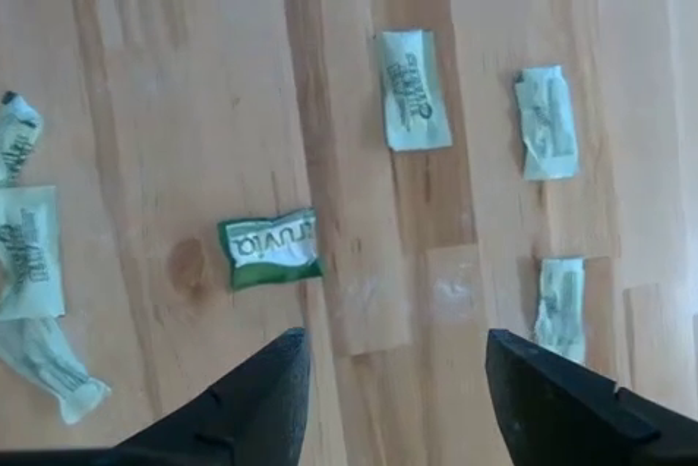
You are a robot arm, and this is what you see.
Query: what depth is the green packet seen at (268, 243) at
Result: By my estimate, the green packet seen at (268, 243) is 23 centimetres from the camera.
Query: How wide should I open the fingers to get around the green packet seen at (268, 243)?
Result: The estimated width of the green packet seen at (268, 243) is 4 centimetres.
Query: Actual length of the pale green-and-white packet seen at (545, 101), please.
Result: The estimated length of the pale green-and-white packet seen at (545, 101) is 6 centimetres.
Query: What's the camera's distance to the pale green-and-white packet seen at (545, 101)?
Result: The estimated depth of the pale green-and-white packet seen at (545, 101) from the camera is 26 centimetres.
